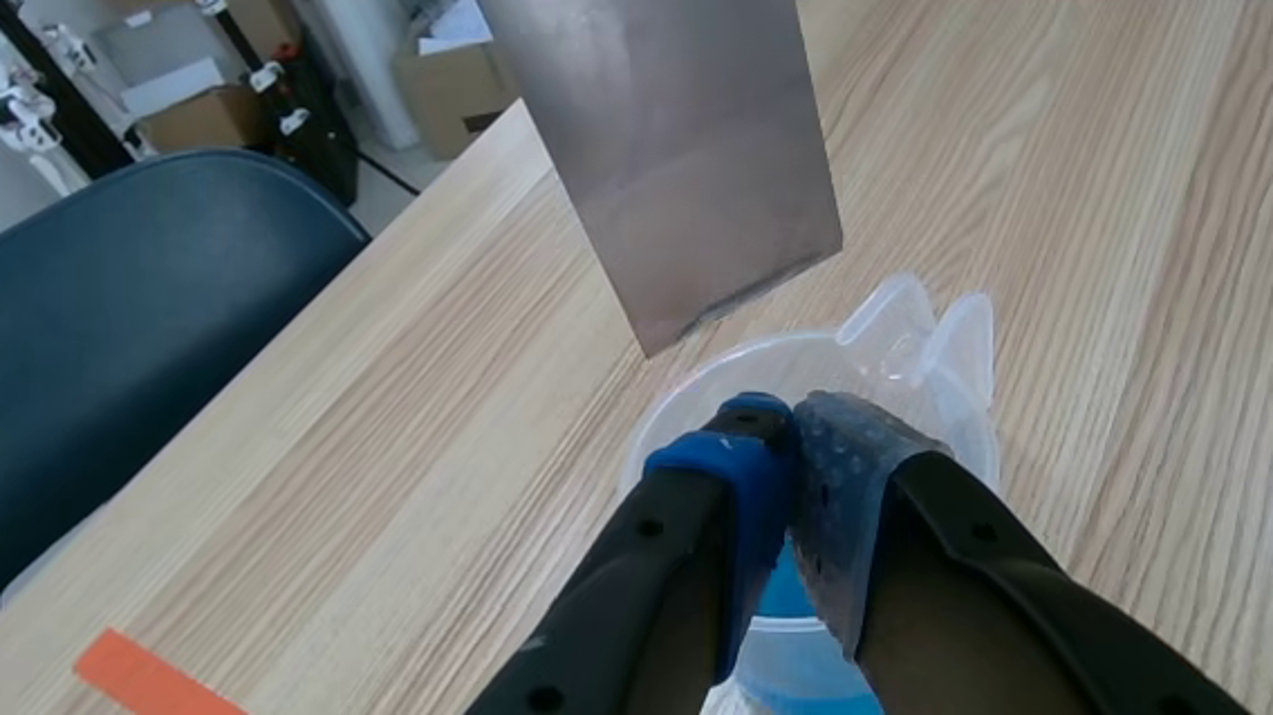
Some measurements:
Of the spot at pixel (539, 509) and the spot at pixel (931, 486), the spot at pixel (931, 486) is higher.
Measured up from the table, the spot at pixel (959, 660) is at 18.2 centimeters.
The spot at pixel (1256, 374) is 0.0 centimeters above the table.
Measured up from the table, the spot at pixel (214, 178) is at 5.4 centimeters.
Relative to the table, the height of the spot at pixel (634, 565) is 19.6 centimeters.
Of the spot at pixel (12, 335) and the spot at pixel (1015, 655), the spot at pixel (1015, 655) is higher.
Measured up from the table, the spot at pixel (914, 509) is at 18.6 centimeters.
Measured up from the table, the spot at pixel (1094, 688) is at 19.5 centimeters.
